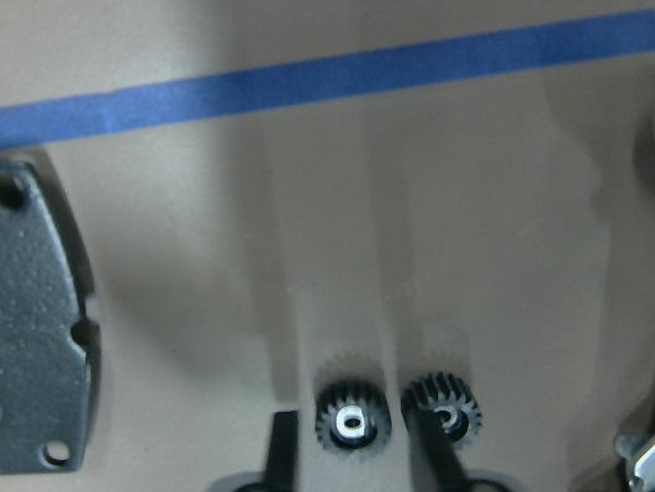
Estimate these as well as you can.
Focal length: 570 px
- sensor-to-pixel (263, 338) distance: 16 cm.
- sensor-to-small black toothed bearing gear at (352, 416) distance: 17 cm.
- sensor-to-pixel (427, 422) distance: 15 cm.
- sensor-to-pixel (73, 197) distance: 14 cm.
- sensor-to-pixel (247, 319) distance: 16 cm.
